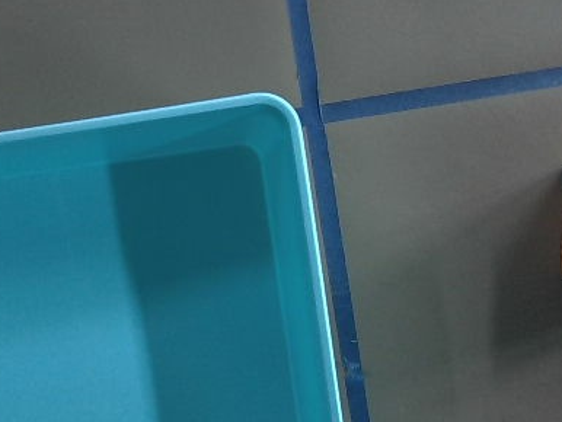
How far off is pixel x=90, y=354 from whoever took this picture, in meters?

About 0.349 meters.

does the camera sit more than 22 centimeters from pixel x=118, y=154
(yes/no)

Yes

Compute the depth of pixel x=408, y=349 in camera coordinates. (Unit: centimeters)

Maybe 36.3 centimeters.

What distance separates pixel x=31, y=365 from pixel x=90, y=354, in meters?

About 0.032 meters apart.

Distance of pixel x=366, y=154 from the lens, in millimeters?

I'd say 359 millimeters.

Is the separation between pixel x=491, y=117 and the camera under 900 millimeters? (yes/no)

Yes

